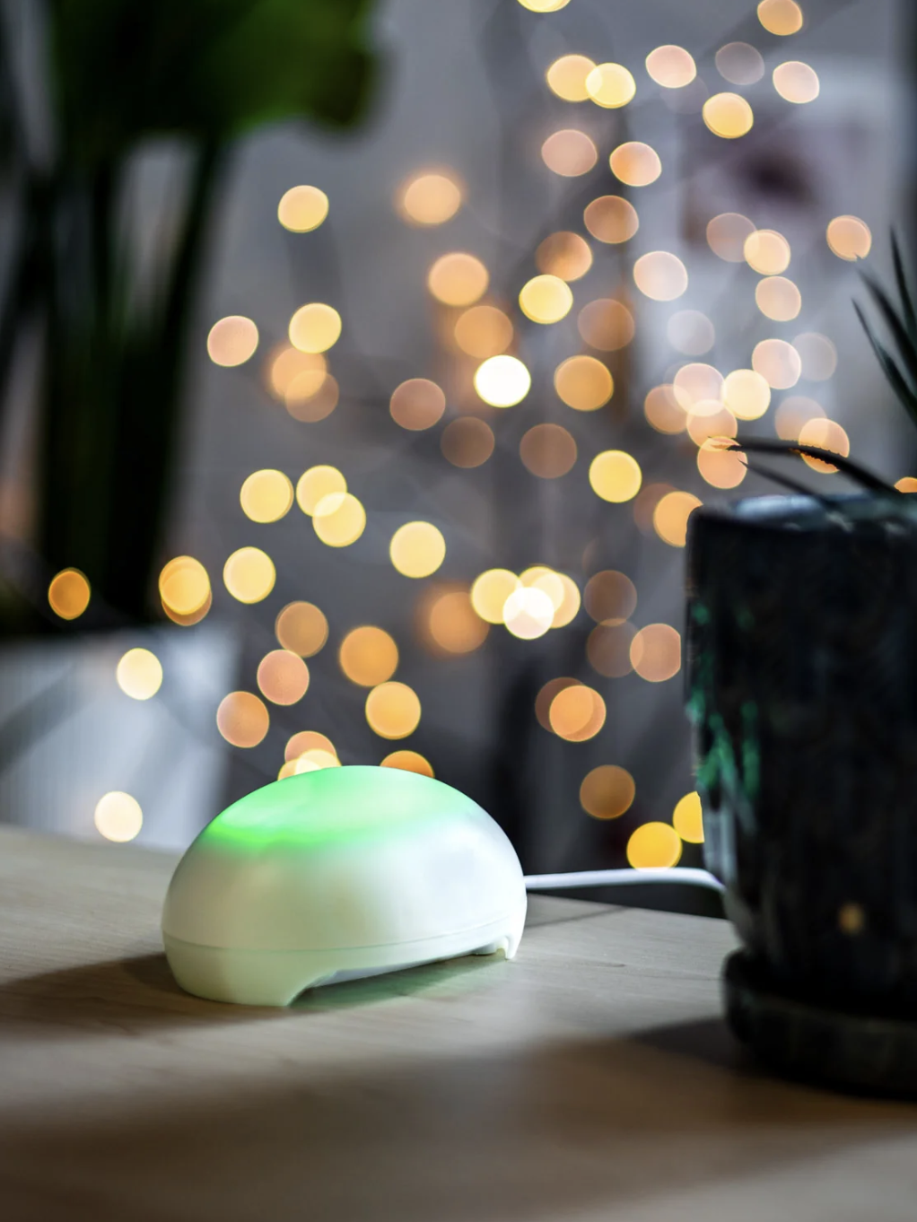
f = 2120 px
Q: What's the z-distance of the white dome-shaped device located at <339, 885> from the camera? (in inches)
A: about 25.2 in
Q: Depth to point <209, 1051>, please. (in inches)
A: about 24.1 in
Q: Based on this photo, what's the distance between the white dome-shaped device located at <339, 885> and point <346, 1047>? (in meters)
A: about 0.051 m
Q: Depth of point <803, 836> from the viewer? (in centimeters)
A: about 56.9 cm
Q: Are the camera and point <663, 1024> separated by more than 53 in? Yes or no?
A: no
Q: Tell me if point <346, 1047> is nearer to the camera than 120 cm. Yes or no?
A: yes
